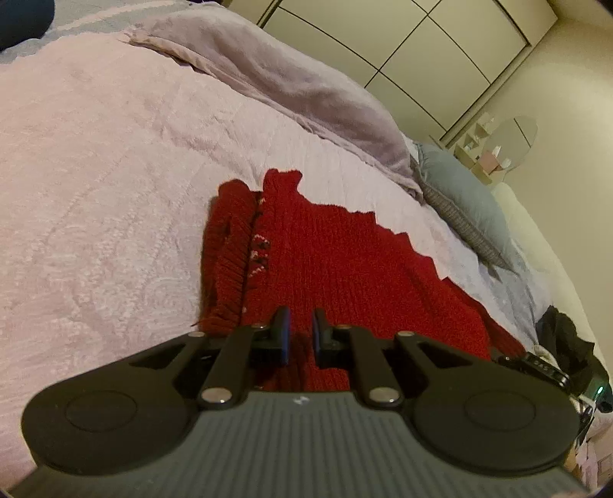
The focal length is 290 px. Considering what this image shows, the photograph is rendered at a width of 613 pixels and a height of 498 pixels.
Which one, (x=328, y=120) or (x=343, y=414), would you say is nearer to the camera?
(x=343, y=414)

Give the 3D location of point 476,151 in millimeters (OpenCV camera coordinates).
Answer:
(1329, -743, 1786)

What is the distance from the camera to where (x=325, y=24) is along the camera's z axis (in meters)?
1.53

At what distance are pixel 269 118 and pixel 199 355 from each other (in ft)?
1.44

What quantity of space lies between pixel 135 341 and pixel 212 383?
0.10 metres

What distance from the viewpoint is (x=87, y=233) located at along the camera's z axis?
15.2 cm

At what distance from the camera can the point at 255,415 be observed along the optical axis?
5.5cm

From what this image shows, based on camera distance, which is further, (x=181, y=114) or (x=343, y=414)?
(x=181, y=114)

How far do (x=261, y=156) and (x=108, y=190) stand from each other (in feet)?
0.69

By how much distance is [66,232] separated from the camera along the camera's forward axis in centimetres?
14.1

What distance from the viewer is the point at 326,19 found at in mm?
1504

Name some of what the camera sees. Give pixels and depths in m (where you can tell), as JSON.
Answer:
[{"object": "grey-blue pillow", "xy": [460, 192], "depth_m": 0.684}, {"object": "red knitted sweater", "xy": [326, 264]}, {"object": "wardrobe", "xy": [402, 42], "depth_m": 1.589}, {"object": "rumpled lilac blanket", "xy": [287, 88], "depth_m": 0.483}]

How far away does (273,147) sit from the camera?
1.259ft

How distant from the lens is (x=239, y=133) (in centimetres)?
35.2

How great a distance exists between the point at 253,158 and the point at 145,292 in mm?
232

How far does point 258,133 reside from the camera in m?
0.39

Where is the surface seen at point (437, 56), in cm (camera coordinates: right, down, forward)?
(103.7, -147.2, 162.4)

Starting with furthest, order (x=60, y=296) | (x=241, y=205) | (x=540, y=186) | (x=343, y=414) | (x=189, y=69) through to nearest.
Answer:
(x=540, y=186), (x=189, y=69), (x=241, y=205), (x=60, y=296), (x=343, y=414)
